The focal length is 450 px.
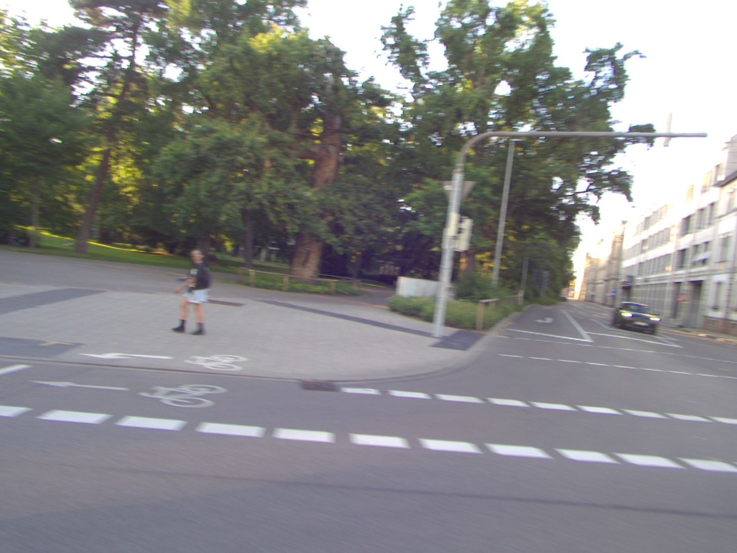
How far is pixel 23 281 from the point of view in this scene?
14.0m

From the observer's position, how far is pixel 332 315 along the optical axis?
14.1 meters

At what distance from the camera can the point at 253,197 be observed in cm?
1825

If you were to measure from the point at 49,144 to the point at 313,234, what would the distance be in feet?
52.3

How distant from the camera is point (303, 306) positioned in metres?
16.2

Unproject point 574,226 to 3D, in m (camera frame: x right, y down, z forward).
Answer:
(14.16, -3.28, 31.01)

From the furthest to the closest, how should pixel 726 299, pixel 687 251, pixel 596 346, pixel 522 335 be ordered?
pixel 687 251 → pixel 726 299 → pixel 522 335 → pixel 596 346

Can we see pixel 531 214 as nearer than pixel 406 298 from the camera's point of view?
No

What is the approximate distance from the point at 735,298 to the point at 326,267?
123ft

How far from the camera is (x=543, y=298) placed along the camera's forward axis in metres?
54.7

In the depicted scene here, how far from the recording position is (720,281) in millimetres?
36061

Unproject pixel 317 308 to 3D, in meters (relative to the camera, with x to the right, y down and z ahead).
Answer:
(-1.76, 1.08, 15.70)

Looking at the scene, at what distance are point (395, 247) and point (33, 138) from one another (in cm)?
4521

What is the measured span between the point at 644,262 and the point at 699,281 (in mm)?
26461

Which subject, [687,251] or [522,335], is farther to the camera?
[687,251]

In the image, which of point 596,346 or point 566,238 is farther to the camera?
point 566,238

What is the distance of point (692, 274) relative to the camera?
43.5 metres

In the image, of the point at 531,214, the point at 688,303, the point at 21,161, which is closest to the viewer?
the point at 21,161

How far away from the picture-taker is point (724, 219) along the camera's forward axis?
3719 cm

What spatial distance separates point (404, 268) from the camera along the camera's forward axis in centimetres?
5428

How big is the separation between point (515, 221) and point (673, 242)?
34.6m

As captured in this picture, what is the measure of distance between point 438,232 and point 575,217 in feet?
56.6

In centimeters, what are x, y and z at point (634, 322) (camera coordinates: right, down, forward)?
(1361, 226, 2290)
